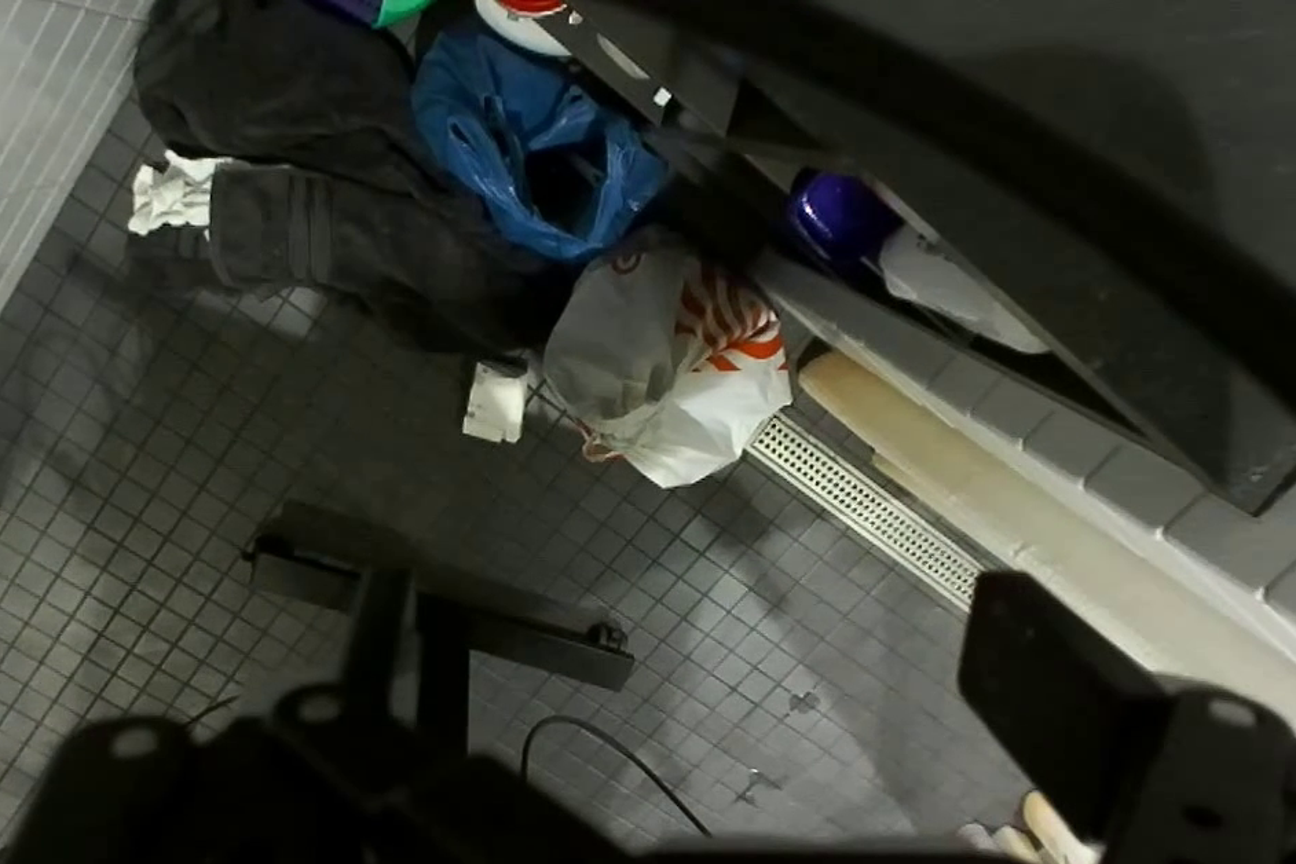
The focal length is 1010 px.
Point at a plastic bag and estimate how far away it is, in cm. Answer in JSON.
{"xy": [500, 108], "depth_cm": 110.7}
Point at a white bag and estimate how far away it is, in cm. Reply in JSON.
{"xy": [665, 348], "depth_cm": 119.1}
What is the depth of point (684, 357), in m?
1.185
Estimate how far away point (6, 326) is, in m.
1.467
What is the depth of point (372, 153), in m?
1.314
